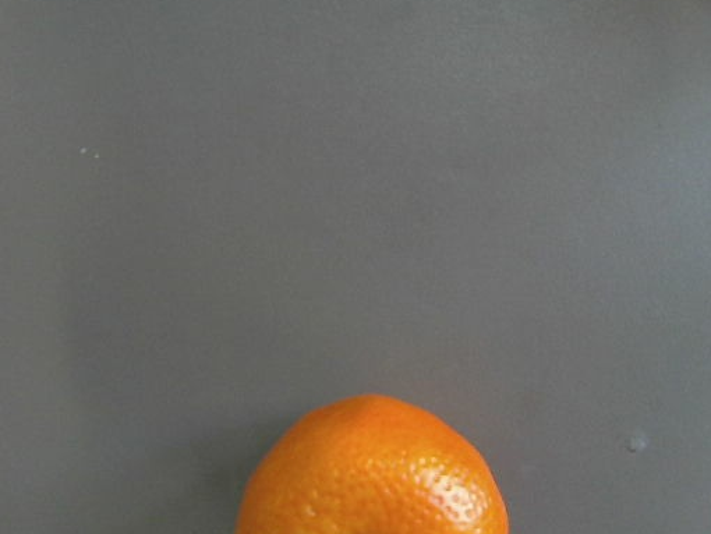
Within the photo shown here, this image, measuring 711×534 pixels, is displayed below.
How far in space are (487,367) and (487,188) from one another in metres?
0.058

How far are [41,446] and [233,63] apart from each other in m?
0.143

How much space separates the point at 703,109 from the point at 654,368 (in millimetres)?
86

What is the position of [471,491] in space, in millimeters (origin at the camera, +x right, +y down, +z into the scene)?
(29, 56, 158)

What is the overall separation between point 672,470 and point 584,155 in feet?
0.342

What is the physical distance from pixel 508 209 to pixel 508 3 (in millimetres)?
70

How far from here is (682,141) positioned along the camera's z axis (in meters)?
0.208

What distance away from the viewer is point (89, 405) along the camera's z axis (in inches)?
8.46

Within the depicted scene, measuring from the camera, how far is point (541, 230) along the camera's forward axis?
0.685 ft

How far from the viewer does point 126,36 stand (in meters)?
0.224

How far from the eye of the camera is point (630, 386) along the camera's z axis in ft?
0.666

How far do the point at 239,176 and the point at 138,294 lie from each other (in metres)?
0.052

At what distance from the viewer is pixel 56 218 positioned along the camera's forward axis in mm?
221

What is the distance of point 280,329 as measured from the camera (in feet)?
0.697

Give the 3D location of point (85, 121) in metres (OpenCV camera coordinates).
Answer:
(-0.092, -0.049, 0.223)

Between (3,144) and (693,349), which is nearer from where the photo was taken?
(693,349)

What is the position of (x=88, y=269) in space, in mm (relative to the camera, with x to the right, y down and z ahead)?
(-90, 1, 219)

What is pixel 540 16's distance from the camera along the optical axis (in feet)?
0.704

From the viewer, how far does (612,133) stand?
21.0cm
